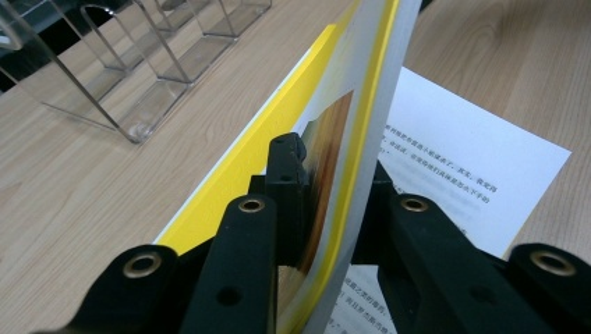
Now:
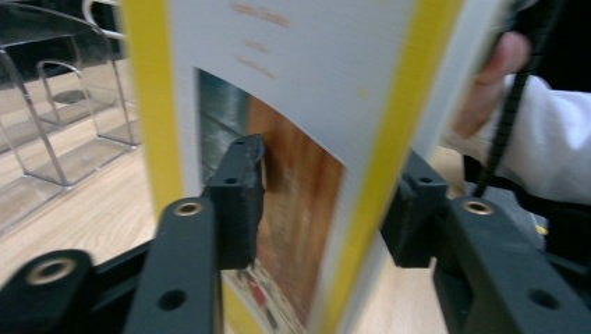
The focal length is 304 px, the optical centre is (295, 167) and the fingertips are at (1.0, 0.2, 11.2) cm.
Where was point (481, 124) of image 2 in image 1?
out of view
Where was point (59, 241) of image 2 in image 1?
[194, 129]
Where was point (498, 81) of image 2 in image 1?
out of view
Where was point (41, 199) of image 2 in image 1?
[174, 97]
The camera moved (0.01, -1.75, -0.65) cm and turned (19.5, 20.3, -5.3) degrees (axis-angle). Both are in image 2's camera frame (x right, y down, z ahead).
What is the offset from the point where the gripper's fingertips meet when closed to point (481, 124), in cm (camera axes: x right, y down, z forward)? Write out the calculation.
In image 1: out of view, so can't triangulate
Depth: about 28.2 cm
Right of the camera = (x - centre x) * depth / focal length = (481 - 295) * 28.2 / 304 = 17.3 cm
Down from the camera = (y - centre y) * depth / focal length = (124 - 167) * 28.2 / 304 = -4.0 cm
From the fingertips = (right, down, depth) - fingertips = (17.3, -4.0, 28.2) - (1.0, 0.2, 11.2) = (16.3, -4.2, 17.0) cm
Would the fingertips close on that exact spot? no
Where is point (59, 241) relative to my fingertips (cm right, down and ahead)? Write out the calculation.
In image 1: (194, 129)
Lens distortion: small, but the shift is too small to rely on once the turn is undone
Depth: about 22.3 cm
Right of the camera: about -17.6 cm
Down from the camera: about 5.5 cm
From the fingertips = (right, down, depth) - fingertips = (-17.6, 5.5, 22.3) - (1.0, 0.2, 11.2) = (-18.6, 5.3, 11.1) cm
Would the fingertips close on that exact spot? no
